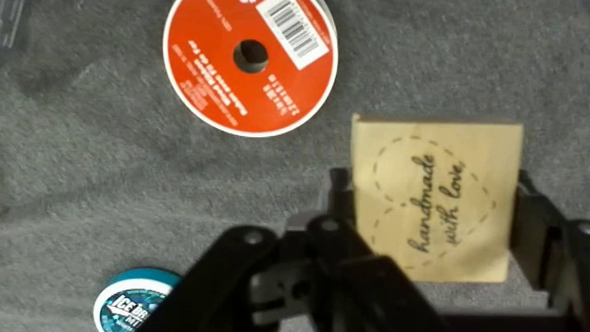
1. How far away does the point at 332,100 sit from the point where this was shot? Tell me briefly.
Roughly 32.5 cm.
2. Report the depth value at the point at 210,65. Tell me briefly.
About 29.4 cm from the camera.
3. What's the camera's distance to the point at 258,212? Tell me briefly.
Roughly 36.5 cm from the viewpoint.
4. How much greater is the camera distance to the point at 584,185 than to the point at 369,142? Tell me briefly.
Depth difference is 19.3 cm.
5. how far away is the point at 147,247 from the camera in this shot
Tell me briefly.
38.6 cm, roughly.
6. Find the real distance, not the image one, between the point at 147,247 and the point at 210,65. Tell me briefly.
approx 16.3 cm
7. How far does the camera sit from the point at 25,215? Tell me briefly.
Around 37.6 cm.
